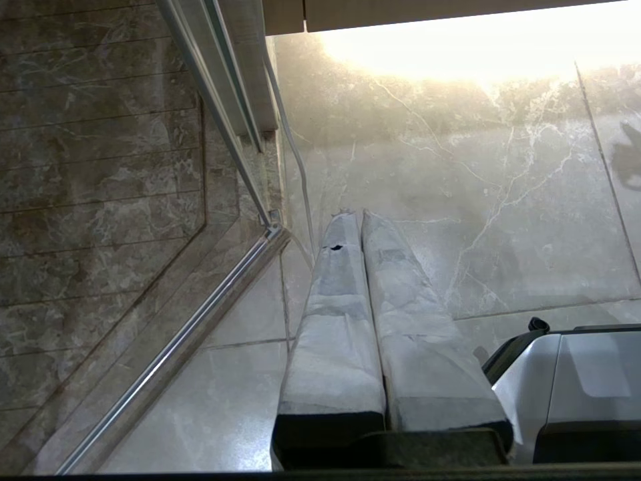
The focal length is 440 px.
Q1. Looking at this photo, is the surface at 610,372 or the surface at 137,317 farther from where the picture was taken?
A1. the surface at 137,317

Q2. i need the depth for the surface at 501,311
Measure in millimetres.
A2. 675 millimetres

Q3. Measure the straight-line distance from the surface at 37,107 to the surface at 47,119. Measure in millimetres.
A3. 34 millimetres

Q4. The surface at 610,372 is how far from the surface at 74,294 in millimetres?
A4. 714 millimetres

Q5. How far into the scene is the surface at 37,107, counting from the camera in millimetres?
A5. 766 millimetres

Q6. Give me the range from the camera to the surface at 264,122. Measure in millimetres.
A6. 687 millimetres

